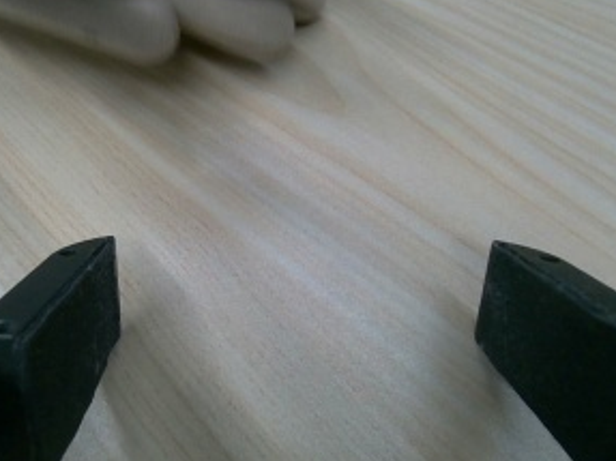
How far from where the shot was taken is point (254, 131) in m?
0.132

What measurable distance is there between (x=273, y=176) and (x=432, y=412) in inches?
2.66

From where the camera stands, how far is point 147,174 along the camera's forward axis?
0.121m

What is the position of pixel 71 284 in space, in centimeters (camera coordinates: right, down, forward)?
(-3.6, 0.8, 6.7)

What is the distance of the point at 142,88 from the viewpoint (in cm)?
13.5

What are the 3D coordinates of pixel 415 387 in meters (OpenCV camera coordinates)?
(0.023, 0.034, 0.103)

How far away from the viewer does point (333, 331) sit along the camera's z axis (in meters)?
0.107

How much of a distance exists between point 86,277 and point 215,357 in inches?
1.55

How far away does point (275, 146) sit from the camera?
5.12 inches

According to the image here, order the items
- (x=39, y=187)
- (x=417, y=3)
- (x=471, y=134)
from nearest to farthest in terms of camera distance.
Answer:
(x=39, y=187), (x=471, y=134), (x=417, y=3)

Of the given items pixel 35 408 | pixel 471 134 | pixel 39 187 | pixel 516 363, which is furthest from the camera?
pixel 471 134

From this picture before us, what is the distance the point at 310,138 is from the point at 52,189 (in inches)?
2.81

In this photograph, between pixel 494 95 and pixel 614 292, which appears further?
pixel 494 95

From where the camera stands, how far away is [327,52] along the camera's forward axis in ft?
0.494

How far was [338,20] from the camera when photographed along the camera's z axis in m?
0.159

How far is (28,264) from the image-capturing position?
10.5 cm

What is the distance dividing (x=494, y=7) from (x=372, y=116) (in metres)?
0.070

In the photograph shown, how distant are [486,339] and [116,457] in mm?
81

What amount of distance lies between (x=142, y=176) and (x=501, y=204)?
0.095 metres

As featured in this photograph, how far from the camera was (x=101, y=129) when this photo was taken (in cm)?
12.6

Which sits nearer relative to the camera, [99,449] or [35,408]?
[35,408]

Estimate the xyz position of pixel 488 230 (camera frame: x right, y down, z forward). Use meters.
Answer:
(0.045, 0.000, 0.125)
